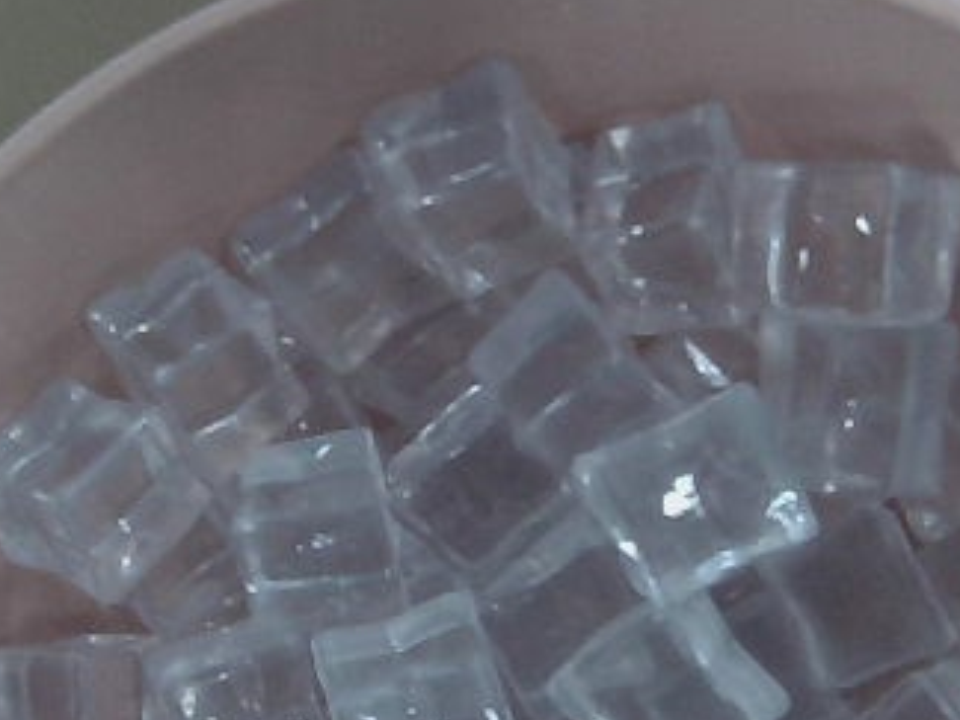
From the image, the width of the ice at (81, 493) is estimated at 3 centimetres.
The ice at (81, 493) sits 19 centimetres from the camera.
